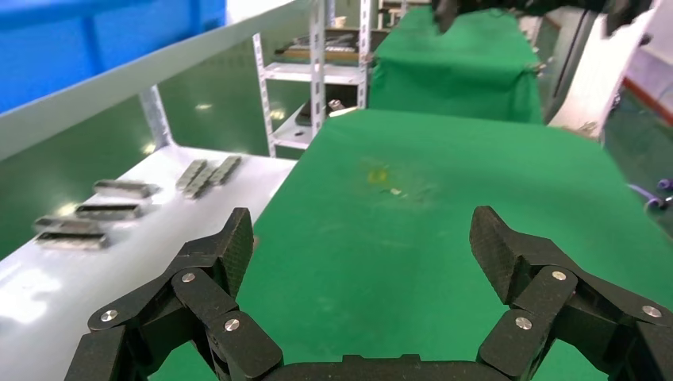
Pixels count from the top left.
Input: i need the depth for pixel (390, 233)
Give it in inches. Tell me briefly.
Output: It's 20.0 in away.
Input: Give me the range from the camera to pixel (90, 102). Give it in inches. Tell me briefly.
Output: It's 9.7 in away.
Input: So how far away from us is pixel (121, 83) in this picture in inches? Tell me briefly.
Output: 10.4 in from the camera.
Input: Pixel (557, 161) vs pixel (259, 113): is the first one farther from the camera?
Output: no
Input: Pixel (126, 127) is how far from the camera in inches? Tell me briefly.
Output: 109.0 in from the camera.
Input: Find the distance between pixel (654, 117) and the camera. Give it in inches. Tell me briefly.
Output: Around 110.7 in.
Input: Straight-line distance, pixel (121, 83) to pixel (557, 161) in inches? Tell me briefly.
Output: Approximately 28.1 in.
